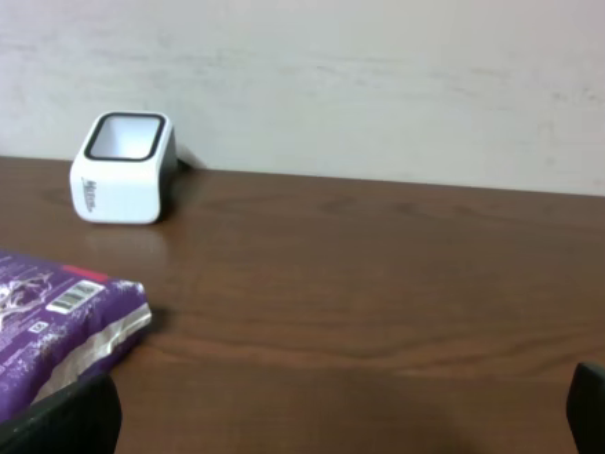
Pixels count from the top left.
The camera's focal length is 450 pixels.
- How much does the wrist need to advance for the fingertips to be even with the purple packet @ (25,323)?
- The purple packet @ (25,323) is 14.0 centimetres ahead.
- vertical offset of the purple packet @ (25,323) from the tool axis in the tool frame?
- Move 7.5 centimetres down.
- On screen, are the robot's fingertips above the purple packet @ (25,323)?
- No.
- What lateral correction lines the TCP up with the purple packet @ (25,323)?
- Maybe 17.9 centimetres to the left.
